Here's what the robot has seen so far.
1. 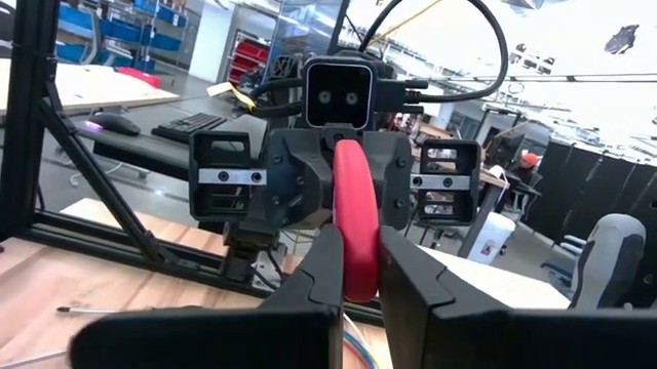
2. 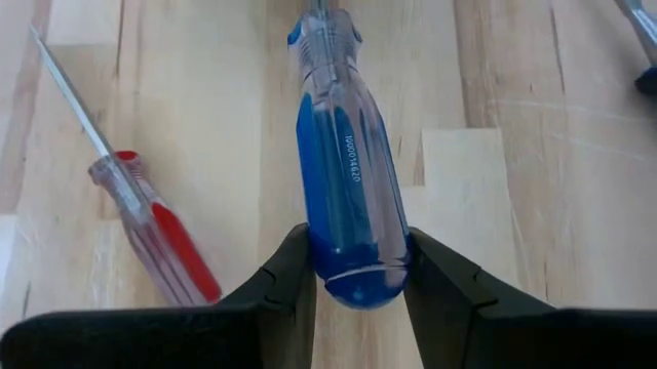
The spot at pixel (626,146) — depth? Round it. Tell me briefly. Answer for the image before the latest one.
Looks like 146 inches.

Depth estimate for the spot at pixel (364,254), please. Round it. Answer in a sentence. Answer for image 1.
I'd say 4 inches.

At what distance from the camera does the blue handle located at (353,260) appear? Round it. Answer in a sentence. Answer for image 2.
The camera is 3 inches from the blue handle located at (353,260).

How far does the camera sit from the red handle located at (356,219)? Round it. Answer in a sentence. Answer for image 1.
It's roughly 4 inches from the lens.

